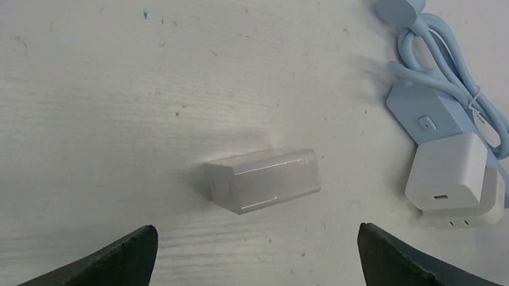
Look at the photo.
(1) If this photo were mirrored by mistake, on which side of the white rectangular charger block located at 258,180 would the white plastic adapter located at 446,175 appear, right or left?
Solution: Left
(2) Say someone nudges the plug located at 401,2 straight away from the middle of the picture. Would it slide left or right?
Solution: Right
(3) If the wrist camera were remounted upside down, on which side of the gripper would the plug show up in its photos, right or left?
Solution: Left
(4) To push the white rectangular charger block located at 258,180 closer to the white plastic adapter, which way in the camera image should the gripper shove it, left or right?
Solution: Right
